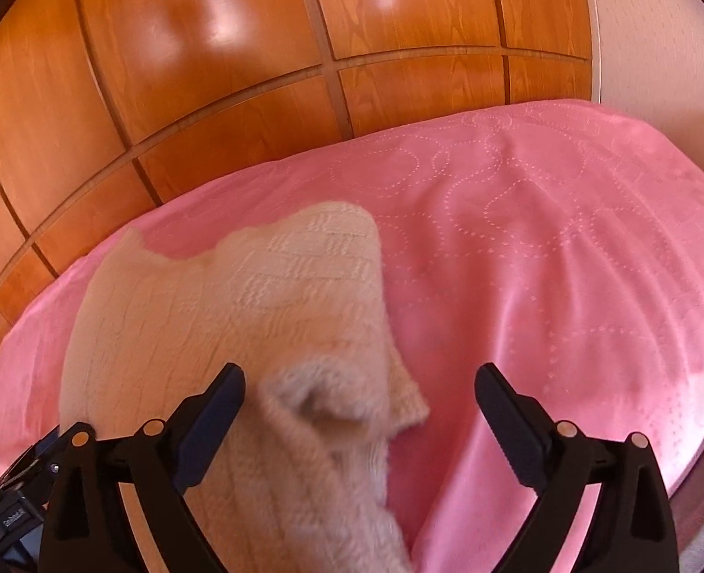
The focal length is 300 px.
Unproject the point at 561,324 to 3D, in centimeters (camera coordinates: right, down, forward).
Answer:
(14.5, 2.6, 16.8)

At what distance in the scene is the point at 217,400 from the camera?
0.09 m

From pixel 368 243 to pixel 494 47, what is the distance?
2.062ft

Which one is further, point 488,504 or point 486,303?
point 486,303

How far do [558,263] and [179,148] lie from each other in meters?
0.60

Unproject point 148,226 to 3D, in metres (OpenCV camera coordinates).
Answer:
(-0.365, -0.106, 0.434)

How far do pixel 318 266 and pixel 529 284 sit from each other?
15.6cm

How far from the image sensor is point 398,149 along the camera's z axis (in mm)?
402

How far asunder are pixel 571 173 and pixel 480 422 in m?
0.34

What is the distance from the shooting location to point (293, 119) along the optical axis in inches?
18.90

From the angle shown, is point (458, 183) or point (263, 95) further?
point (263, 95)

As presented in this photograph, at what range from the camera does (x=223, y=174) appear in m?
0.51

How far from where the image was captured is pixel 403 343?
19.2cm

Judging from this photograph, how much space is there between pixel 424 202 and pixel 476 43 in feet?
1.59

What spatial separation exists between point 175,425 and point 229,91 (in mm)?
535

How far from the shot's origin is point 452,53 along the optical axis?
0.45 m

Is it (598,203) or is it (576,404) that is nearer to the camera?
(576,404)

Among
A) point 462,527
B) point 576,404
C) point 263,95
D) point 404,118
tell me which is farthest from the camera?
point 404,118

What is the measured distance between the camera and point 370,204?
12.55 inches

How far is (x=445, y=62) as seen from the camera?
0.46 meters

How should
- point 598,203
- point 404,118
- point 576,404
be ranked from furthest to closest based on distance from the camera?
point 404,118 > point 598,203 > point 576,404

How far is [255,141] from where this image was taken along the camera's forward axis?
488 mm

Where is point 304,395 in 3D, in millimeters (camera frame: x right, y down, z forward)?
(-20, 46, 118)
